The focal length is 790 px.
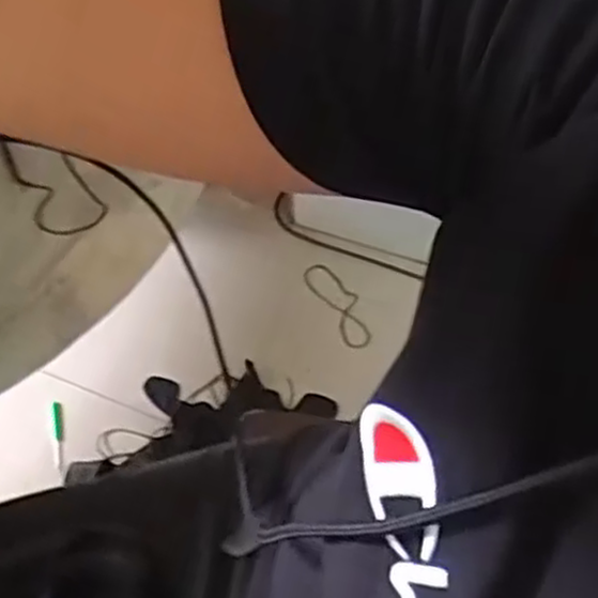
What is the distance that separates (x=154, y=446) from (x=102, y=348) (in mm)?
196

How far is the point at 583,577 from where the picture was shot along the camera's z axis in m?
0.240

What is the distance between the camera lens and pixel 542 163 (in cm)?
20.6

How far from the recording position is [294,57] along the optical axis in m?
0.211

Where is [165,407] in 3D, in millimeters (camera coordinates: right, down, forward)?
(-212, 169, 1261)

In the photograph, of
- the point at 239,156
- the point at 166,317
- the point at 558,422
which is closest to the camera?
the point at 558,422

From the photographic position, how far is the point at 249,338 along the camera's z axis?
1.298 m

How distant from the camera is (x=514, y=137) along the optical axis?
0.206 metres

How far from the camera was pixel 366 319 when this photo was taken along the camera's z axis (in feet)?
4.237

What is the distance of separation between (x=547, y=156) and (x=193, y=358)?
3.589 feet

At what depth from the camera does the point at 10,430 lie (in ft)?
3.967

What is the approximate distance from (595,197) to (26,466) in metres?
1.128

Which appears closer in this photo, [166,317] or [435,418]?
[435,418]

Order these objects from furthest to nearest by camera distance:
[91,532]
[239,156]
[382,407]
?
[91,532], [382,407], [239,156]

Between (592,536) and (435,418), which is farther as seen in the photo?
(435,418)

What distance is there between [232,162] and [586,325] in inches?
4.53

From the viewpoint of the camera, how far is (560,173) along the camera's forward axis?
20.5 centimetres

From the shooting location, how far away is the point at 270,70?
0.214 meters

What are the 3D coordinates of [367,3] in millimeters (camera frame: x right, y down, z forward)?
(18, -79, 209)

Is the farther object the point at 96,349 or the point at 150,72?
the point at 96,349

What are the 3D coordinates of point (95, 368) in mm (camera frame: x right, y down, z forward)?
(-332, 113, 1287)

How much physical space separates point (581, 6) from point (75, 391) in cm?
117.8

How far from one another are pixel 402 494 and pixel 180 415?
1.006m
